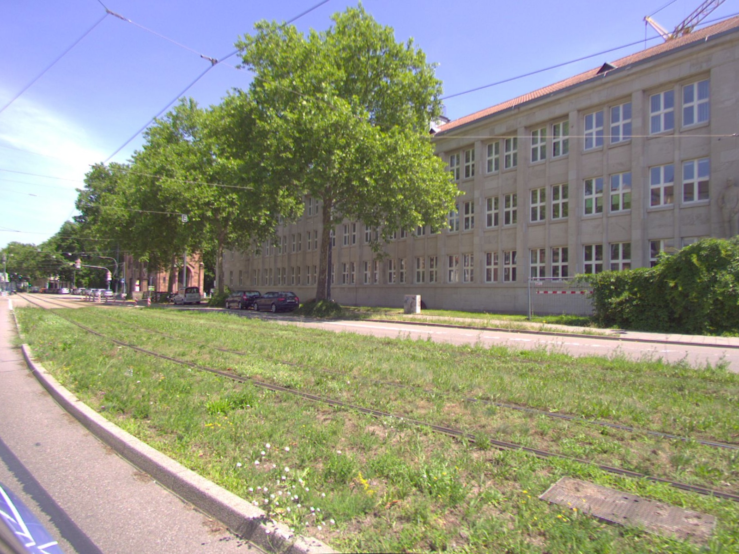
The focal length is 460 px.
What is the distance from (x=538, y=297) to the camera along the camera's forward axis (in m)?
26.4

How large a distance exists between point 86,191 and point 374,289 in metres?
49.7

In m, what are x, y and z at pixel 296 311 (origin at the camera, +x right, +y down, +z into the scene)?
(-4.45, 2.07, 28.22)

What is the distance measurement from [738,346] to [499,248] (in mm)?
16810

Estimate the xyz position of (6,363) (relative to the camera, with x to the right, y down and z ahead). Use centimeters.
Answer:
(-677, 157, 870)

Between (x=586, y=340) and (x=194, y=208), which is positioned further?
(x=194, y=208)

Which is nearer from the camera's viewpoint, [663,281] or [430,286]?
[663,281]

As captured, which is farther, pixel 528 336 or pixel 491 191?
pixel 491 191

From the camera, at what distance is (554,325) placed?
19585mm

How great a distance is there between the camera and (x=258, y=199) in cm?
2331

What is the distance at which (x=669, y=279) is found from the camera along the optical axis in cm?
1621

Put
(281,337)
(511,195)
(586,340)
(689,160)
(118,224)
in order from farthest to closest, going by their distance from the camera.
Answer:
(118,224), (511,195), (689,160), (586,340), (281,337)

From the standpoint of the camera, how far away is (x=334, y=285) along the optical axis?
43846mm

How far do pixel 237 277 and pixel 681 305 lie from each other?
5389 centimetres

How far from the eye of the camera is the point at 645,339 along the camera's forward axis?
13966 mm

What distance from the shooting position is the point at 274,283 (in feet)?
175

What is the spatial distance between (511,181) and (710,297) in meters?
14.9

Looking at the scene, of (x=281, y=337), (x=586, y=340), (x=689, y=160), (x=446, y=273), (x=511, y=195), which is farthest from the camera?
(x=446, y=273)

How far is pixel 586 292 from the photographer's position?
65.6 ft

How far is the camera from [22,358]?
9204mm

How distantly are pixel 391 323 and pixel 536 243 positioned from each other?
1145 centimetres

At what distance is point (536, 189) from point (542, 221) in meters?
2.00

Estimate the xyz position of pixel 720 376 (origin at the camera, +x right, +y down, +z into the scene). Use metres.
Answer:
(5.78, 1.58, 7.51)
